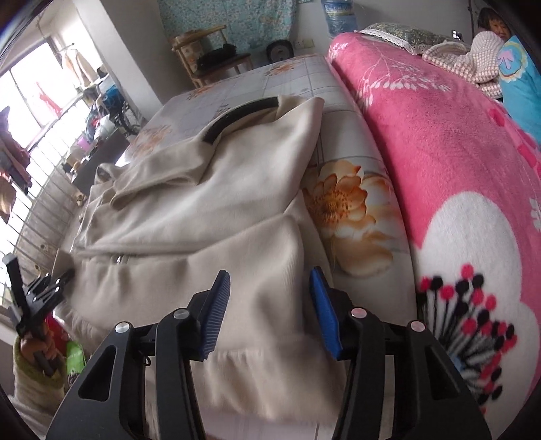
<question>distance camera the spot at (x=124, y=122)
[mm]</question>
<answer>1553mm</answer>
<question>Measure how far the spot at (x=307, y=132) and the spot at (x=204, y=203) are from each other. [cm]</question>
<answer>12.4cm</answer>
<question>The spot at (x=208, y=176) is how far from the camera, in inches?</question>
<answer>9.0in</answer>
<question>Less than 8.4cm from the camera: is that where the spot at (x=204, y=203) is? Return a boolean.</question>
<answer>False</answer>
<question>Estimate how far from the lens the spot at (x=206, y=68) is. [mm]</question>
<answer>1097mm</answer>
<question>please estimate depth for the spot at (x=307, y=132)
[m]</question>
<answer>0.194m</answer>
